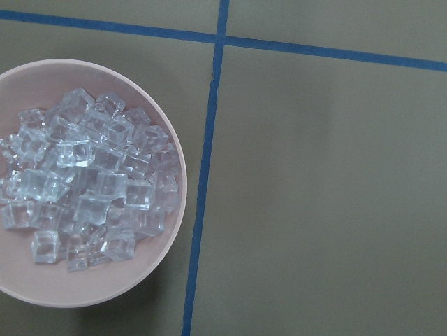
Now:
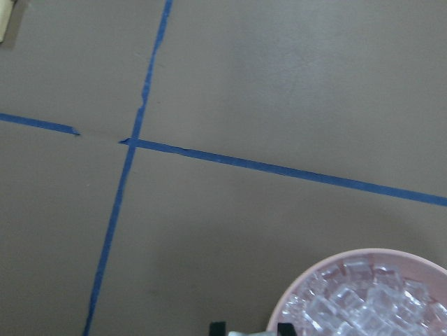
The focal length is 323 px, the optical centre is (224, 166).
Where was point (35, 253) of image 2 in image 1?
out of view
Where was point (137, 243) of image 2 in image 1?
out of view
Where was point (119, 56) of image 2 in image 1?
out of view
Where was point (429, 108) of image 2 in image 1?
out of view
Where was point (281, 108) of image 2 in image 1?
out of view
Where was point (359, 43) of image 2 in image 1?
out of view
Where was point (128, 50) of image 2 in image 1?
out of view
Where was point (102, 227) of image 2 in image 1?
out of view
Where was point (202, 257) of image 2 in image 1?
out of view
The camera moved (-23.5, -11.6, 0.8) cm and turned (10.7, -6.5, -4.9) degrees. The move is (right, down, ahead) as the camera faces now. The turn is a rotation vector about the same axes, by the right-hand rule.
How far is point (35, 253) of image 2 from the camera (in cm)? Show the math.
In image 1: out of view, so can't triangulate
Estimated depth ≈ 40.6 cm
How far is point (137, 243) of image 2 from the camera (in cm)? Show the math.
In image 1: out of view, so can't triangulate
Estimated depth ≈ 39.6 cm
